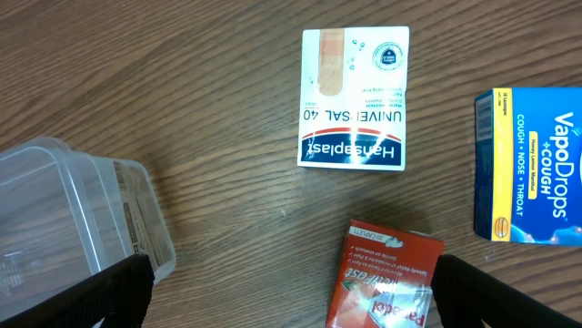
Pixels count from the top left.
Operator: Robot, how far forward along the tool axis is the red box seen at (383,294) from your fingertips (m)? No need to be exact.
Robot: 0.09 m
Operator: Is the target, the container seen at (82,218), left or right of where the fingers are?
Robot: left
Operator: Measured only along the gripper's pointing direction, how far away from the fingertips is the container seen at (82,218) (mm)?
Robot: 75 mm
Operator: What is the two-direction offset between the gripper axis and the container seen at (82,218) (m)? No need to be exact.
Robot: left 0.13 m / down 0.03 m
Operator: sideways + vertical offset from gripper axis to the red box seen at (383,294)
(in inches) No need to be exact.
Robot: right 3 in / down 4 in
